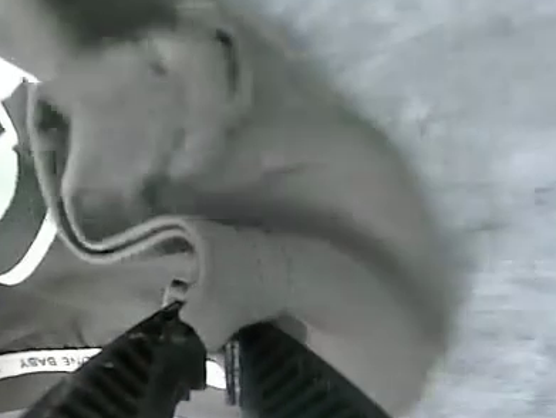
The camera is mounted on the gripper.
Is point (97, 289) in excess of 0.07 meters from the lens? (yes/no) Yes.
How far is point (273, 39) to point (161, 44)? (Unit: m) 0.026
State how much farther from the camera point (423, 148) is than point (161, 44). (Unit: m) 0.027
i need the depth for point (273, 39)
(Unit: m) 0.146
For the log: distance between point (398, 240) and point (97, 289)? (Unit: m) 0.080
